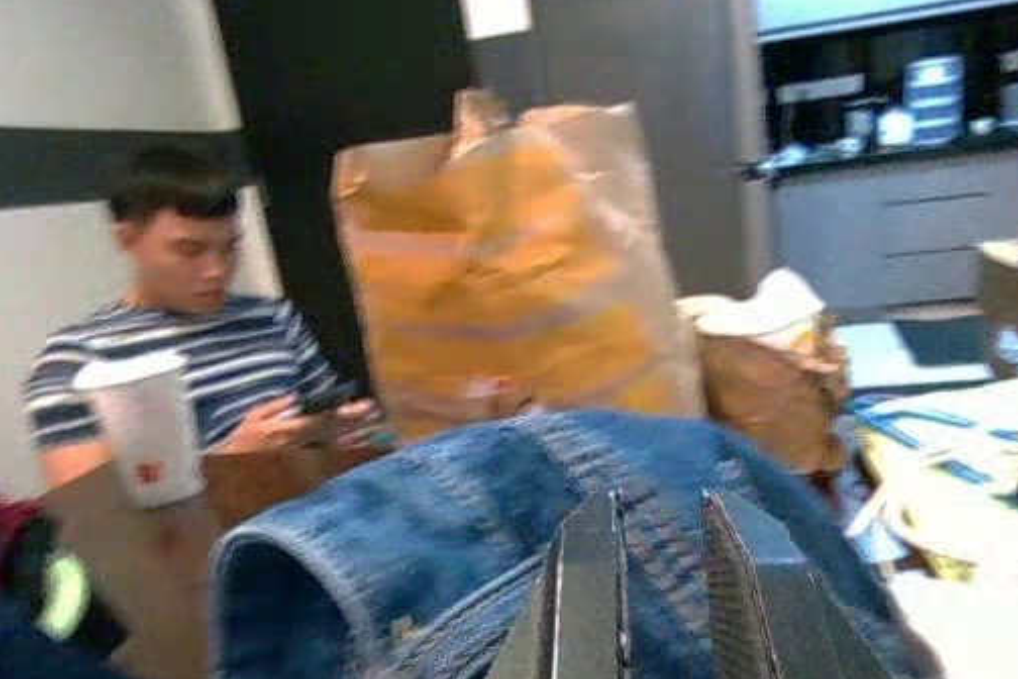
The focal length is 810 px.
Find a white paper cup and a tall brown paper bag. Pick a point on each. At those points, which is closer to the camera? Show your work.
White paper cup: pixel (148, 429), depth: about 67.2 cm
Tall brown paper bag: pixel (499, 273), depth: about 38.1 cm
Depths: 38.1 < 67.2
Answer: tall brown paper bag
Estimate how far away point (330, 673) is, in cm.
21.4
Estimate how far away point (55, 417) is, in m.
1.043
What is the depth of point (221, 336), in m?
1.394
